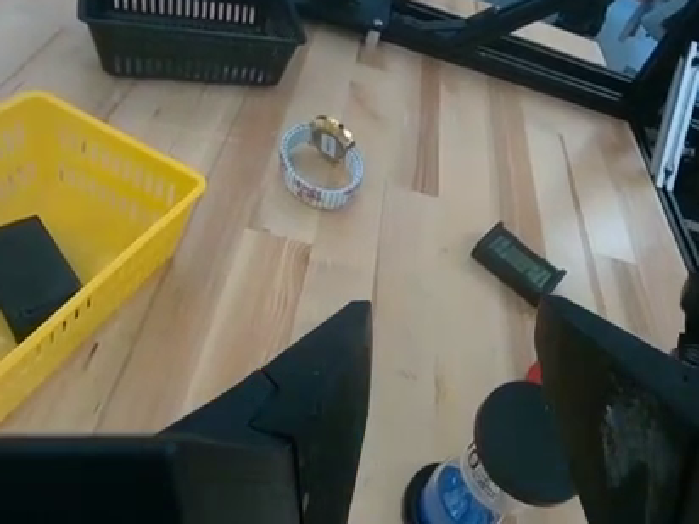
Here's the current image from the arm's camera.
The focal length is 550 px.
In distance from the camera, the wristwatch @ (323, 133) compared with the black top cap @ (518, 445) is farther.
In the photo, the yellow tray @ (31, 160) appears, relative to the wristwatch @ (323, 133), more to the left.
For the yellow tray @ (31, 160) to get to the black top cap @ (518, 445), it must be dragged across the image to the right.
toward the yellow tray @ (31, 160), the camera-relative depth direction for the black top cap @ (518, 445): farther
